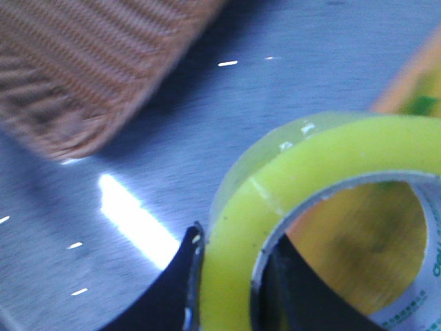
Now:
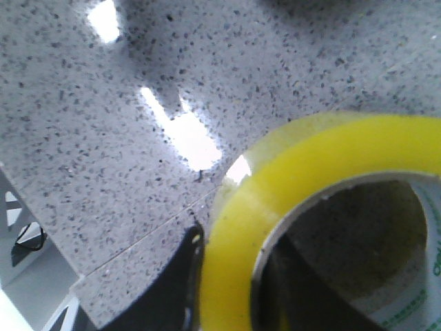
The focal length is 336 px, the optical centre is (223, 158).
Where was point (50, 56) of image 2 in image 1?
out of view
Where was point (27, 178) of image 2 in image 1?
out of view
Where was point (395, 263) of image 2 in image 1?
moved
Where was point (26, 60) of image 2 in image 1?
out of view
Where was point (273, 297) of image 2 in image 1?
on the gripper
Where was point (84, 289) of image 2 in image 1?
out of view
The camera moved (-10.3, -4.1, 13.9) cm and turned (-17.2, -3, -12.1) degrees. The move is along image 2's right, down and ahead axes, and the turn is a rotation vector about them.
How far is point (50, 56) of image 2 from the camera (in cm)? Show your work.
Same point in image 1: out of view, so can't triangulate
Depth by eye ≈ 16.9 cm
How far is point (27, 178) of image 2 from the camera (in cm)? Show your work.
Same point in image 1: out of view, so can't triangulate
Depth by eye ≈ 17.7 cm
